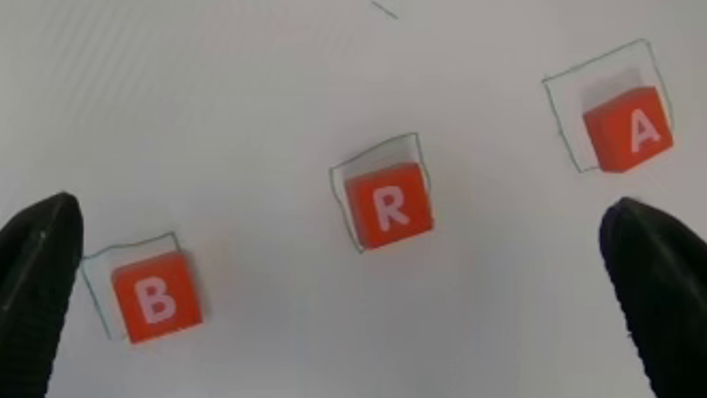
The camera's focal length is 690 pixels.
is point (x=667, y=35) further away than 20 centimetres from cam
yes

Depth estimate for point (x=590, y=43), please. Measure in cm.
32.8 centimetres.

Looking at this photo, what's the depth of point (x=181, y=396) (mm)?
I'd estimate 282 millimetres.

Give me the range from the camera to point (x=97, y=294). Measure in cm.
Around 26.8 centimetres.

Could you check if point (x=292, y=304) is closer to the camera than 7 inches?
no

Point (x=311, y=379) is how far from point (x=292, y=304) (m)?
It's about 0.035 metres.

